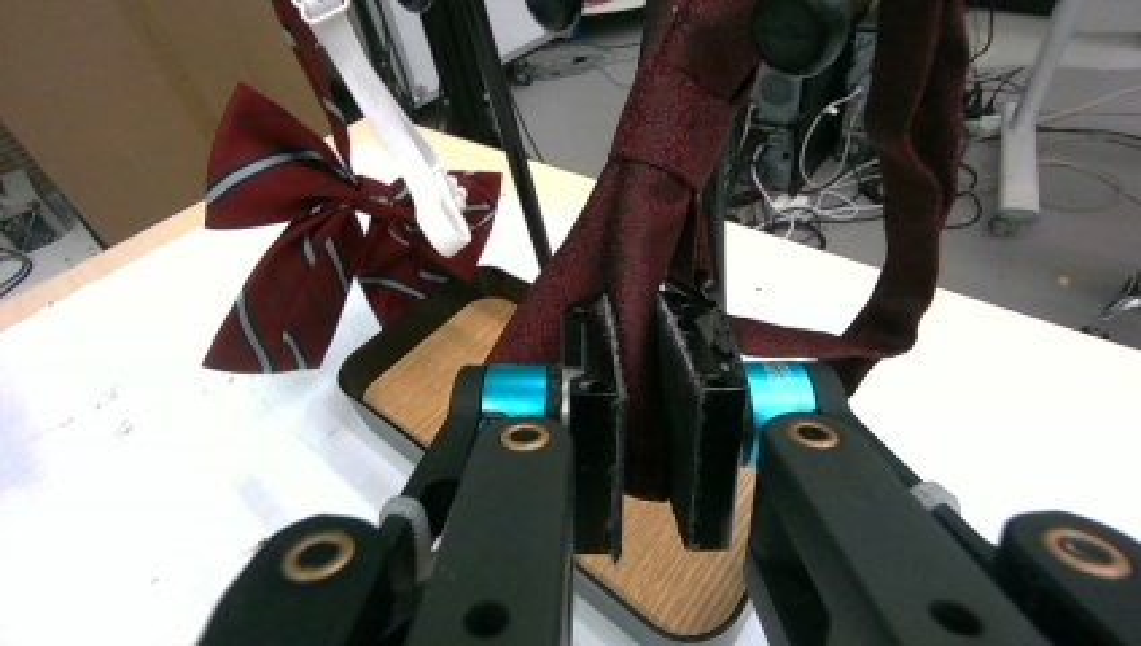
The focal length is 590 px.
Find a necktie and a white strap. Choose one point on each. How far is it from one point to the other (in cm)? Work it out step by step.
Necktie: pixel (283, 181), depth ≈ 23.7 cm
White strap: pixel (437, 195), depth ≈ 21.2 cm
Difference in the image plane ≈ 6.9 cm
Depth difference = 23.7 - 21.2 = 2.5 cm
Distance = sqrt(difference in the image plane^2 + depth difference^2) = sqrt(6.9^2 + 2.5^2) = 7.3 cm
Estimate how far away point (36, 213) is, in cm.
184.7
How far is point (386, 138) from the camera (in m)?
0.208
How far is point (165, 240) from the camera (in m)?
0.477
